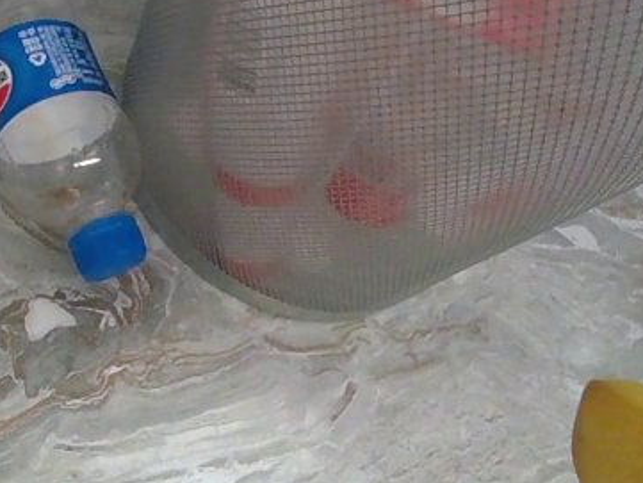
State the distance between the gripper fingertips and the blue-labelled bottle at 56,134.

Around 23.3 centimetres, I'd say.

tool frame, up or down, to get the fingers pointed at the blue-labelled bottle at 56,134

Go down.

